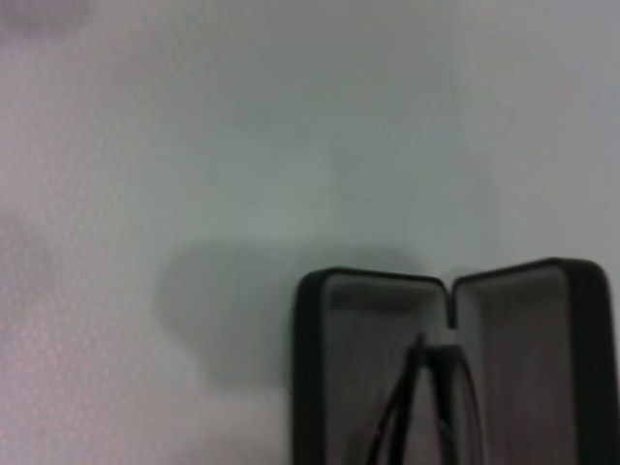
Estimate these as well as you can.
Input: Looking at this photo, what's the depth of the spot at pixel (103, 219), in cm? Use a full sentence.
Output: Relative to the camera, the spot at pixel (103, 219) sits at a depth of 18.7 cm.
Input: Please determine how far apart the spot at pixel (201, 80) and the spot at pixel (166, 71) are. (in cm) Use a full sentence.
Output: Measured in 3D, the distance from the spot at pixel (201, 80) to the spot at pixel (166, 71) is 1.3 cm.
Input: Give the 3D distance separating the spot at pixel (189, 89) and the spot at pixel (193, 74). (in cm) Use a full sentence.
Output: Measured in 3D, the distance from the spot at pixel (189, 89) to the spot at pixel (193, 74) is 0.7 cm.
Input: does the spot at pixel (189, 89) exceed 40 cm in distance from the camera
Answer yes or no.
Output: no
